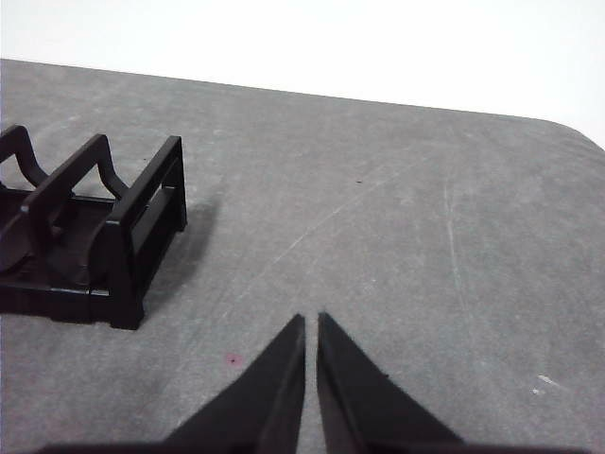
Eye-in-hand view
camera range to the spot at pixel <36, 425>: 20.5 centimeters.
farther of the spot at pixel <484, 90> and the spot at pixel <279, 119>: The spot at pixel <484, 90>.
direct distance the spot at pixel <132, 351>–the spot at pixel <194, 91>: 48.3 centimeters.
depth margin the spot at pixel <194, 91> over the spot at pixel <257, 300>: 34.6 centimeters.
